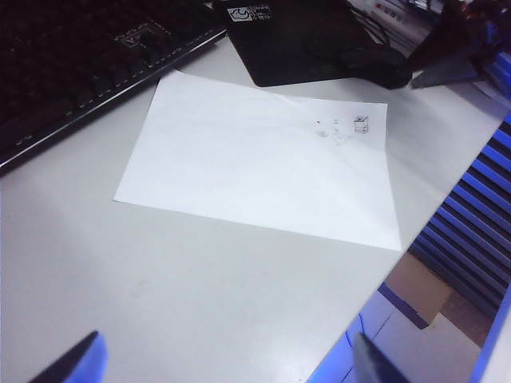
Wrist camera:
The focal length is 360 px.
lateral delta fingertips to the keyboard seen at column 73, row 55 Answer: My estimate is 19.6 cm left.
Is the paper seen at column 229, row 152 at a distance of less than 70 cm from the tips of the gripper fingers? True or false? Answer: True
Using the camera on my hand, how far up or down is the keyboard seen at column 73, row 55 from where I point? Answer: That's 1.9 cm up, gripper frame.
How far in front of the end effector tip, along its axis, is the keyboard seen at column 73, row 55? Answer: Roughly 34.7 cm.
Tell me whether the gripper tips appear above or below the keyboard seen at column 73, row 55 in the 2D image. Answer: In the 2D image, the gripper tips are below the keyboard seen at column 73, row 55.
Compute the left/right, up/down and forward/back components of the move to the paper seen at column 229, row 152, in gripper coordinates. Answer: Move 3.1 cm left, 8.0 cm down and 31.7 cm forward.
